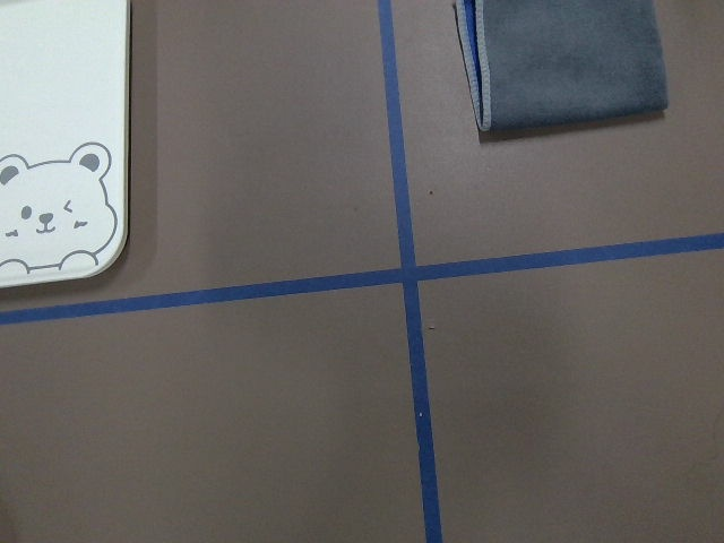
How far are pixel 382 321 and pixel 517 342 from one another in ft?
0.293

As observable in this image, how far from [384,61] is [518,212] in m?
0.152

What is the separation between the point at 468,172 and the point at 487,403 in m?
0.158

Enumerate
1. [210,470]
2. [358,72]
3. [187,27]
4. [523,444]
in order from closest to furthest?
1. [523,444]
2. [210,470]
3. [358,72]
4. [187,27]

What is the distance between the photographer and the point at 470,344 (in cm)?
34.5

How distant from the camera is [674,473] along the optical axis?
315mm

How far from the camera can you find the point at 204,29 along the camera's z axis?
1.377ft

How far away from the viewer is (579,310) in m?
0.340

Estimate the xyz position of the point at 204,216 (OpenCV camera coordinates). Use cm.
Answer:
(-11.8, -4.0, 38.8)

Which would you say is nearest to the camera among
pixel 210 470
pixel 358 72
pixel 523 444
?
pixel 523 444

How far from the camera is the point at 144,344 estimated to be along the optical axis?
37.5 cm

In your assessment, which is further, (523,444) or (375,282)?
(375,282)

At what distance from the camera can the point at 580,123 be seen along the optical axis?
364mm

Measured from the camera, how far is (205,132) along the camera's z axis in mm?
402

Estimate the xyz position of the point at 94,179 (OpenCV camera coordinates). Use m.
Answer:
(-0.209, -0.070, 0.405)

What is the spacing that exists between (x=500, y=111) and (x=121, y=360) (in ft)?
1.047

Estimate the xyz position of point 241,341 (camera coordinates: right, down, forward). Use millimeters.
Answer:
(-85, 50, 366)

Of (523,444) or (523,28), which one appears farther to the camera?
(523,28)

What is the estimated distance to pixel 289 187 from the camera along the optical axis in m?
0.384

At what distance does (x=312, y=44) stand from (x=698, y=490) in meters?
0.400

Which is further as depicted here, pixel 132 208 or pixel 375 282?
pixel 132 208

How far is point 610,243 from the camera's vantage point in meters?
0.346

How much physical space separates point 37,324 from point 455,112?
34.5 centimetres
